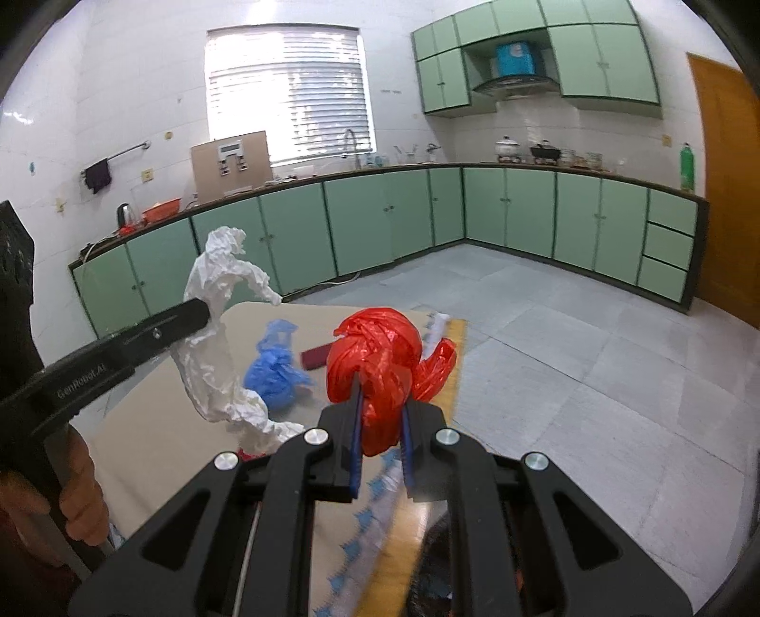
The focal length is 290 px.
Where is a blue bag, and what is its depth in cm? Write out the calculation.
Location: (273, 376)
Opposite edges: (259, 355), (312, 383)
Apparent span = √((312 - 259)² + (383 - 355)²) = 60 px
True span ≈ 7.8 cm
Depth = focal length · true span / apparent span = 290 · 7.8 / 60 = 37.7 cm
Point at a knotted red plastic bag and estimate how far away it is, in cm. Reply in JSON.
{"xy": [381, 345], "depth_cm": 13.2}
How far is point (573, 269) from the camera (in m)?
1.822
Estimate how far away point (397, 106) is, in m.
2.320
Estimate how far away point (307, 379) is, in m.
0.366
